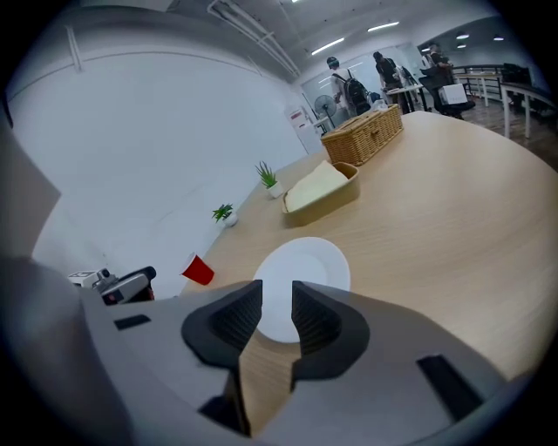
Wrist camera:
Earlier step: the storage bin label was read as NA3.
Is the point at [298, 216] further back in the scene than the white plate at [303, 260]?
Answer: yes
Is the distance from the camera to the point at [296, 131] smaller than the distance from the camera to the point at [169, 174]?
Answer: no
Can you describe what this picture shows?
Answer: A dark two-fingered gripper is over a light wooden table with tableware, baskets and small potted plants, while people stand in the room behind.
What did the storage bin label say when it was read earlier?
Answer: The storage bin label said NA3.
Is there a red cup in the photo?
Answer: Yes, there is.
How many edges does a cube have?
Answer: Twelve edges
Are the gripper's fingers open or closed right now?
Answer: The gripper is open, with a gap between its two fingers.
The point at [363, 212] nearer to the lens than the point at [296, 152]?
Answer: yes
